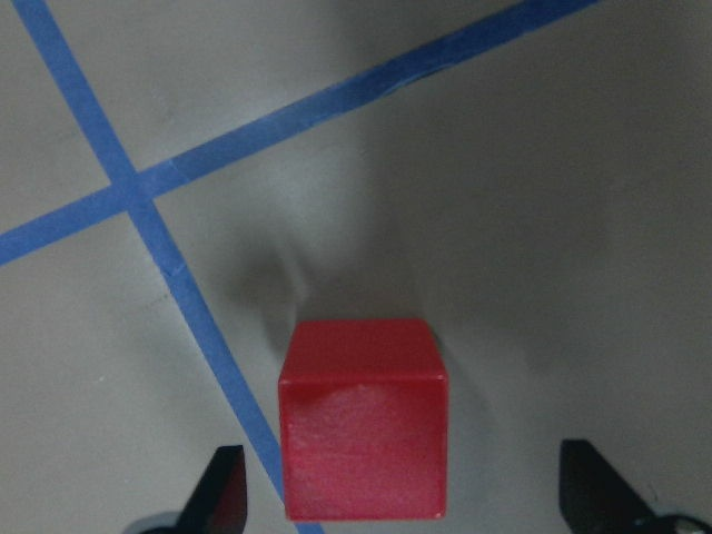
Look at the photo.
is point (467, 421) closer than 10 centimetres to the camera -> No
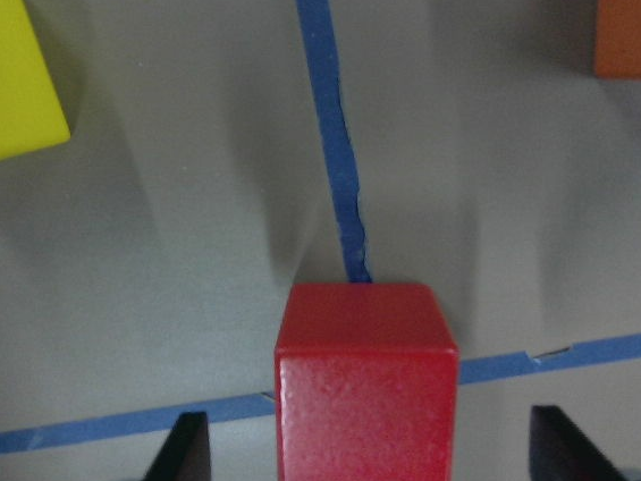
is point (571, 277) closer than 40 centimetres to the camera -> Yes
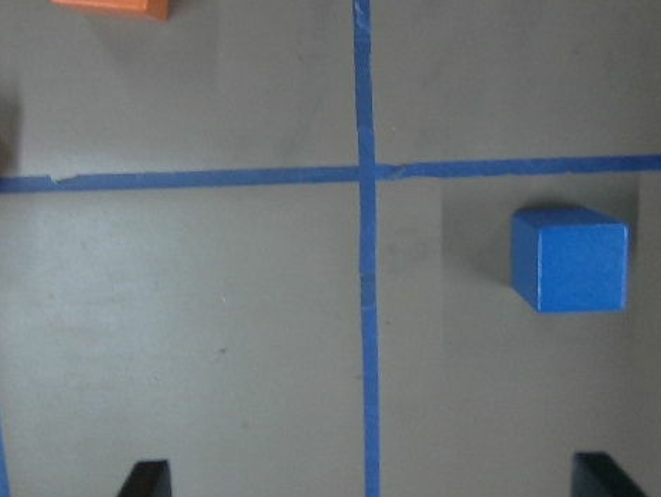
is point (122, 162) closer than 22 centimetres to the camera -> No
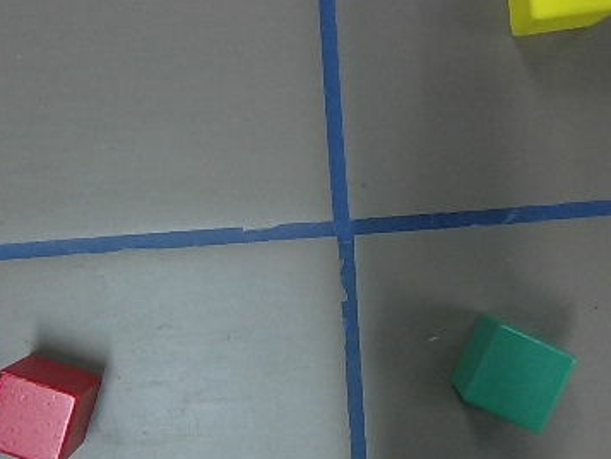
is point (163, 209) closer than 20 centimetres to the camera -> No
